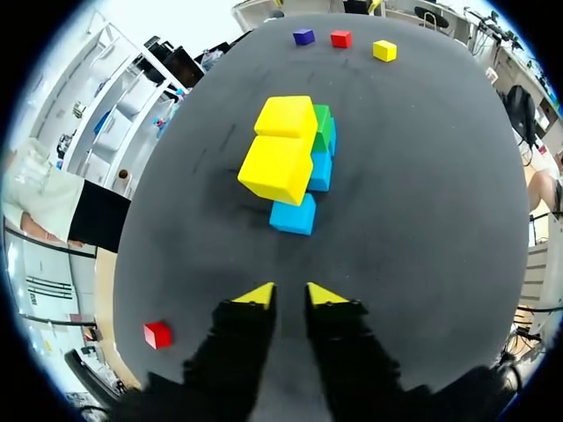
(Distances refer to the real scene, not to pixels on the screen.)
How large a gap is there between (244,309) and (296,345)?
0.110m

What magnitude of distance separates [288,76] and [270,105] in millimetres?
200

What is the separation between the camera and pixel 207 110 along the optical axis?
0.883 ft

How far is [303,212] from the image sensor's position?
0.473 ft

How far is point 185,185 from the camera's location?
0.232 m

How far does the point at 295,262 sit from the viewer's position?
0.549 feet

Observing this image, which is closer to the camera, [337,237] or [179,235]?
[337,237]

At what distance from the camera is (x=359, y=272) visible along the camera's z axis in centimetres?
14.9

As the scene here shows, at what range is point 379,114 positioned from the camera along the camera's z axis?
0.180 m

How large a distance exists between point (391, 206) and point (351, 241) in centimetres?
5.2

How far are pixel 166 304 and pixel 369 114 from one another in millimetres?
364

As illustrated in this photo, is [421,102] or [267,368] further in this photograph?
[421,102]

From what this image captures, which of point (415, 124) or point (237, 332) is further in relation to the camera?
point (415, 124)

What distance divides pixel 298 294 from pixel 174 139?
330 mm

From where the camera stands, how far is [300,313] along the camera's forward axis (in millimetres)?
154

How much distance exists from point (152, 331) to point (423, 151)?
40.2 centimetres

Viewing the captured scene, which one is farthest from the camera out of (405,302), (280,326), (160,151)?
(160,151)

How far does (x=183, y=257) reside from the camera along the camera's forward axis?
204 mm

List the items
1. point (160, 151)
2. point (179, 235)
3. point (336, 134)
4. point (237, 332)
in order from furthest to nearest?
point (160, 151) → point (179, 235) → point (336, 134) → point (237, 332)

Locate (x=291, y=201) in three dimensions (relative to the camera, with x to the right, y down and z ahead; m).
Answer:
(0.001, -0.008, 0.108)

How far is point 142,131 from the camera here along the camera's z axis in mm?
1178

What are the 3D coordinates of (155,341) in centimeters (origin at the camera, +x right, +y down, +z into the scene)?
(-18.1, 17.0, 15.4)

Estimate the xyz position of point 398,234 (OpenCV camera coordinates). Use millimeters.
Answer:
(98, 17, 147)
